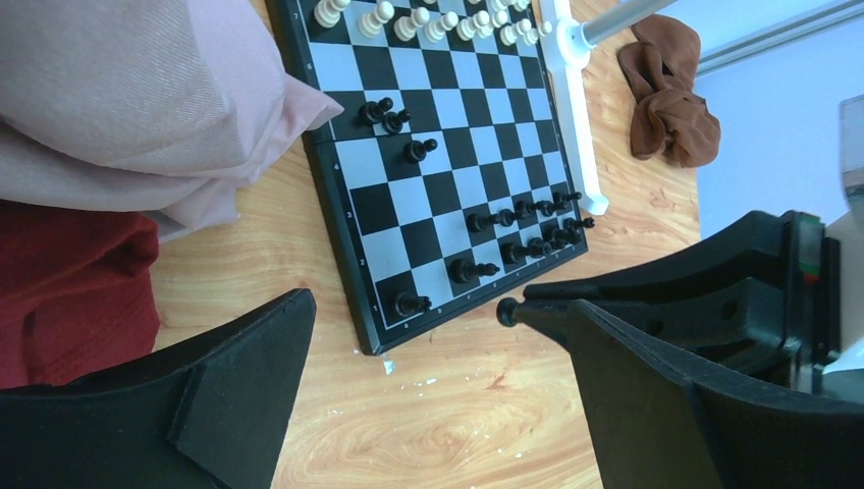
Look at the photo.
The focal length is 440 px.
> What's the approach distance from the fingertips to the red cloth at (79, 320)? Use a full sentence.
In the gripper's forward direction, the gap from the tips to the red cloth at (79, 320) measures 0.008m.
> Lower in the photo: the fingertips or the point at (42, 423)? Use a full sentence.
The point at (42, 423) is lower in the photo.
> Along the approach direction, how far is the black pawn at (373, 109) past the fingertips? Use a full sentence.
Along the gripper's pointing direction, the black pawn at (373, 109) lies ahead of the fingertips by 0.180m.
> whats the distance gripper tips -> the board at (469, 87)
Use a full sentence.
The board at (469, 87) sits 0.272m from the gripper's fingertips.
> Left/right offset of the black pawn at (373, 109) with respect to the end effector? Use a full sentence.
The lateral shift required before the jaws line up with the black pawn at (373, 109) is 0.047m left.
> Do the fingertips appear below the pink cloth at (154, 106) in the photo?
Yes.
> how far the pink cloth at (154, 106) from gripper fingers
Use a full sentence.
From the fingertips, the distance to the pink cloth at (154, 106) comes to 0.096m.
